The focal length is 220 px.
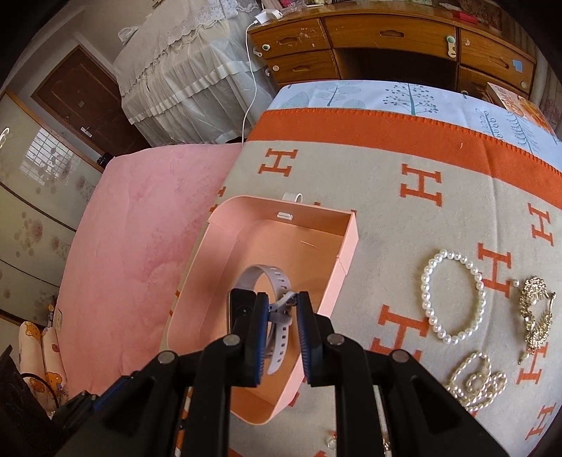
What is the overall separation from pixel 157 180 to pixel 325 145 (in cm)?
64.4

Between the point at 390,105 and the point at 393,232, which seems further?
the point at 390,105

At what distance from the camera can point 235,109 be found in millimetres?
1024

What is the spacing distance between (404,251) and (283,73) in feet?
3.34

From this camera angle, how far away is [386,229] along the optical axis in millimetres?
180

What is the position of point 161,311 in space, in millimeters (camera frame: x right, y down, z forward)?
(-282, 163, 427)

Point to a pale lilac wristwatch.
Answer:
(251, 272)

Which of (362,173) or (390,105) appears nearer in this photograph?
(362,173)

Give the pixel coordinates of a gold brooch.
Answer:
(537, 313)

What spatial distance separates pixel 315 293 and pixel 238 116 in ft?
4.02

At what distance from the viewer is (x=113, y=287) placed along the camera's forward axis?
0.56 m

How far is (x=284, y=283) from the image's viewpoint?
135 mm

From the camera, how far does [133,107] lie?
48.59 inches

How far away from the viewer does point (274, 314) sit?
0.410 ft

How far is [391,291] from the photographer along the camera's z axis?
0.16 m

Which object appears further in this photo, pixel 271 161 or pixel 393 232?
pixel 271 161

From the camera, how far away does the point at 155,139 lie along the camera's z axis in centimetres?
162.3

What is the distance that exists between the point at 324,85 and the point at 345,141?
169mm

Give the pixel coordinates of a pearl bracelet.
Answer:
[453,299]

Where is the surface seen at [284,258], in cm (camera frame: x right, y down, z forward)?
(0.2, 1.6, 20.9)
